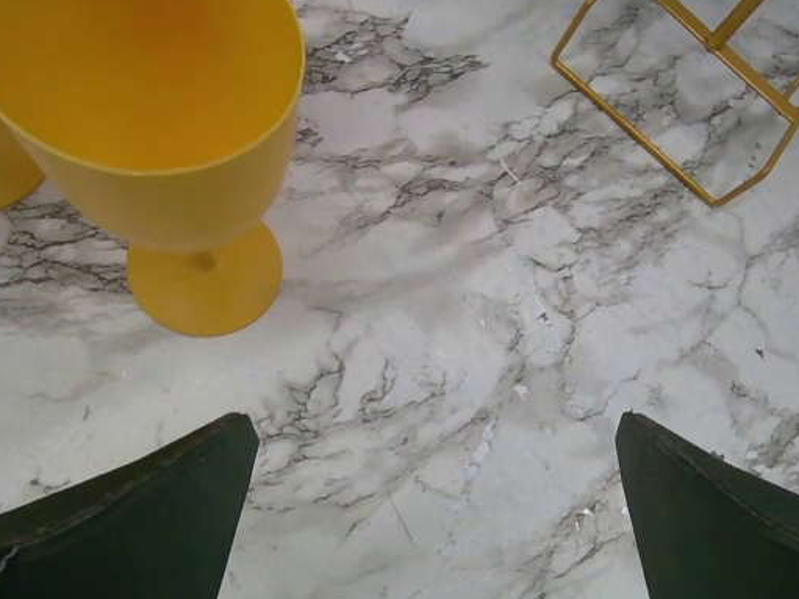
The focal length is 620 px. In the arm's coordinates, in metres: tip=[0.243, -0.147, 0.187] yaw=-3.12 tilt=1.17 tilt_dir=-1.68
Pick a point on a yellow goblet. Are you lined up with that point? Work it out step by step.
Yellow goblet: at (147, 83)
Spot straight below the gripper: (352, 480)
Offset right in the picture ≈ -0.091 m
Offset up in the picture ≈ 0.127 m
Picture right, in the arm's axes = (cos(yaw), sin(yaw)) = (cos(-3.12), sin(-3.12)) = (-1.000, -0.022)
Picture up, in the arm's axes = (-sin(yaw), cos(yaw)) = (0.022, -1.000)
Move = offset right · picture right + offset up · picture up = -0.091 · (-1.000, -0.022) + 0.127 · (0.022, -1.000) = (0.094, -0.125) m
Target = tip + move = (0.243, -0.147) + (0.094, -0.125) = (0.337, -0.272) m
Distance to move = √(0.094² + (-0.125)²) = 0.156 m
Lined up (within 0.02 m)? 0.156 ≥ 0.02, so no
